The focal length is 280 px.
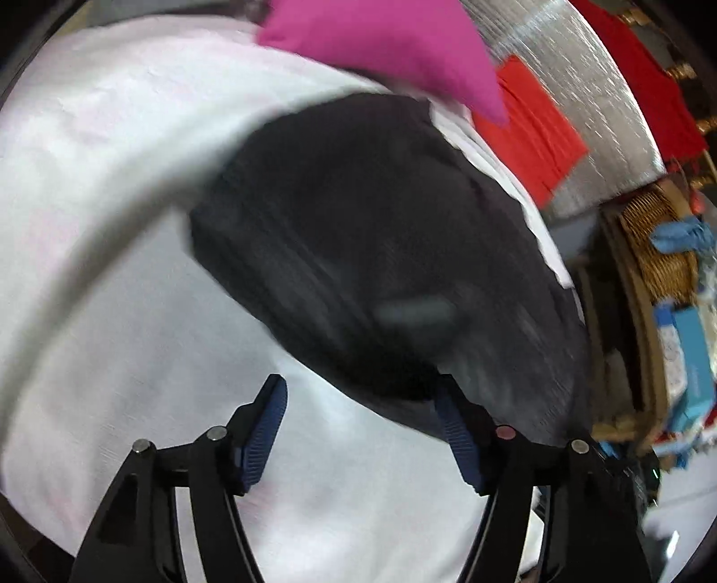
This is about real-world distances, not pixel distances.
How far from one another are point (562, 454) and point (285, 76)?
327 mm

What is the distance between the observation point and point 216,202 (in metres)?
0.107

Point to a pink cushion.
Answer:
(395,49)

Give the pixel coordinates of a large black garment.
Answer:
(368, 250)

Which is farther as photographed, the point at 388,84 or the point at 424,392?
the point at 388,84

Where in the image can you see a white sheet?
(112, 314)

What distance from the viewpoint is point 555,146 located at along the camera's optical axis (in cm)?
56.8

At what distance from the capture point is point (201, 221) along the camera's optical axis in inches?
4.19

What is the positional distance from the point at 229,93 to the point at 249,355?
0.197 meters

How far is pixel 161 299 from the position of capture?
0.328ft

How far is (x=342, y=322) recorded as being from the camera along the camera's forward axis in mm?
118

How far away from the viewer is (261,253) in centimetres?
11.0

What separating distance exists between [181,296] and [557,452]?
16.0 cm

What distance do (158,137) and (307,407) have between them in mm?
182

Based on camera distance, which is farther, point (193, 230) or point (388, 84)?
point (388, 84)

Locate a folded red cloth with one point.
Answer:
[533, 134]

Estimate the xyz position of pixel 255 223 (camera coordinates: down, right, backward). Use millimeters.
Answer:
(-36, -44, -108)

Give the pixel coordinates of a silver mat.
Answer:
(582, 80)

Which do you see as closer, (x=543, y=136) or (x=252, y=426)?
(x=252, y=426)

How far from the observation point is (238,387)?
0.367 ft

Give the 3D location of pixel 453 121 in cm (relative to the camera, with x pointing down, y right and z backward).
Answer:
(-32.7, 16.7, -38.1)

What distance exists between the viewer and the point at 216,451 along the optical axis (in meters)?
0.064

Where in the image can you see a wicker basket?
(666, 275)
